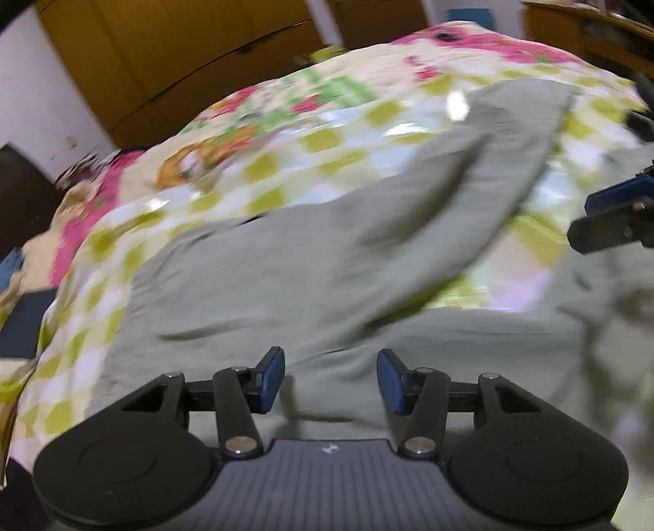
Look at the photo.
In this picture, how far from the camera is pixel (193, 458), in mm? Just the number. 52
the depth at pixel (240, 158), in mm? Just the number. 461
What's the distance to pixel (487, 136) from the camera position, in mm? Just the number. 277
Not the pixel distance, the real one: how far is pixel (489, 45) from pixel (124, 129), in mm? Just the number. 2159
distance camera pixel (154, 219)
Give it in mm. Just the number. 445
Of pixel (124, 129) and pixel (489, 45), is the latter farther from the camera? no
